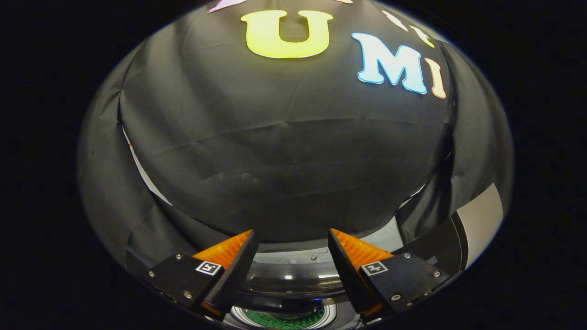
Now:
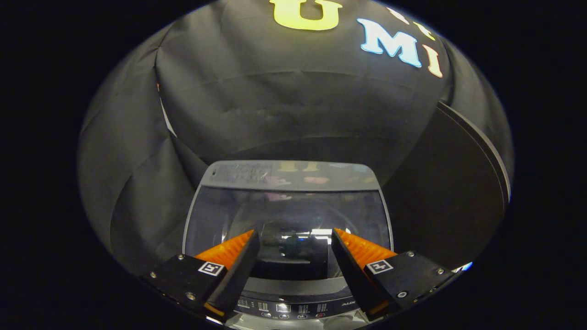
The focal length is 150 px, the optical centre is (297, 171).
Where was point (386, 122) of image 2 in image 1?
[386, 167]
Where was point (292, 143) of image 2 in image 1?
[285, 202]
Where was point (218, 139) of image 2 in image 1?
[206, 203]
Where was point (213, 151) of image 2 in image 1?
[203, 214]
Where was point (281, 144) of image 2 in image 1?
[272, 203]
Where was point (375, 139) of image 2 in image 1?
[374, 186]
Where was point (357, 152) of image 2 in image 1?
[355, 201]
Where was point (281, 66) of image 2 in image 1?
[262, 118]
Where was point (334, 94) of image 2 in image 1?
[327, 147]
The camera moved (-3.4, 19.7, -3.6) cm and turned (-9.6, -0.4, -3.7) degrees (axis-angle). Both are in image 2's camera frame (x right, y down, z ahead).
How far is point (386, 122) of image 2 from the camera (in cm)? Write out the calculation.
Same point in image 1: (386, 167)
Lens distortion: too large to triangulate
Estimated depth ≈ 65.8 cm
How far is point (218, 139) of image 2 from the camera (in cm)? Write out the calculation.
Same point in image 1: (206, 203)
Lens distortion: too large to triangulate
Estimated depth ≈ 57.3 cm
